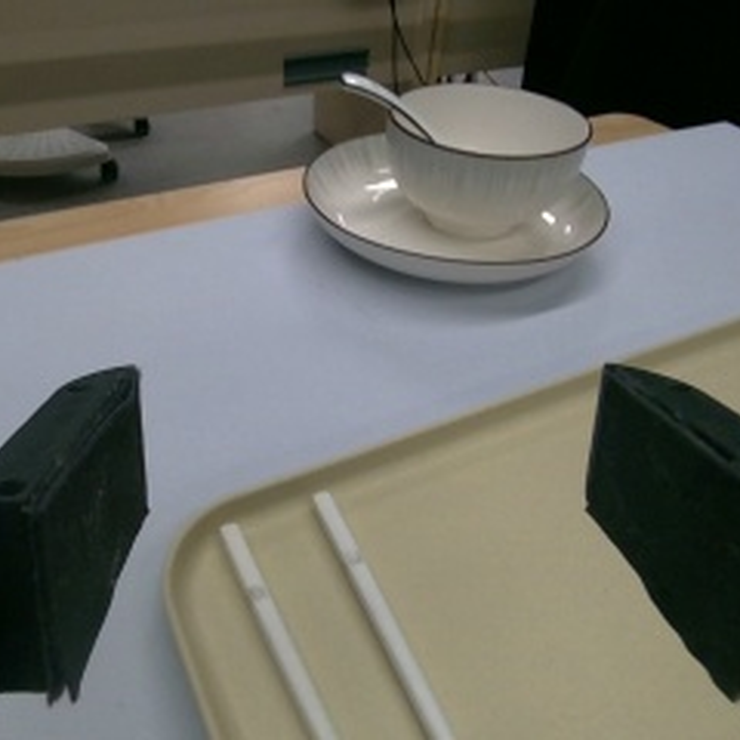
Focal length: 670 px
- If a hand at the photo's centre reaches for the white ceramic bowl at column 485, row 177, does it go right or left?
- right
- If this photo were printed as a transparency, would the white ceramic bowl at column 485, row 177 appear on the left or right when viewed face-down?
- left
